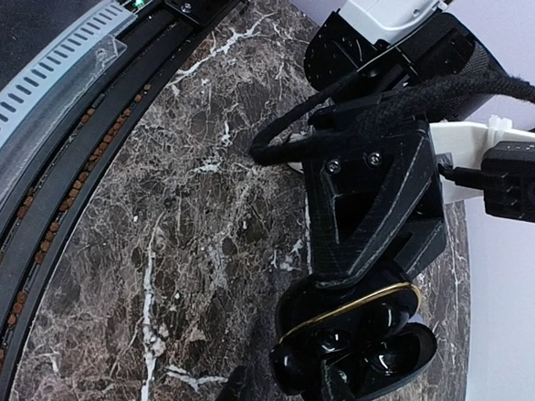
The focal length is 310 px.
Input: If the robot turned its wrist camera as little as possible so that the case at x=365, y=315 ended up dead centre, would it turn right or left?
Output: right
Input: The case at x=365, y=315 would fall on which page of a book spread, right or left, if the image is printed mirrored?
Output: left
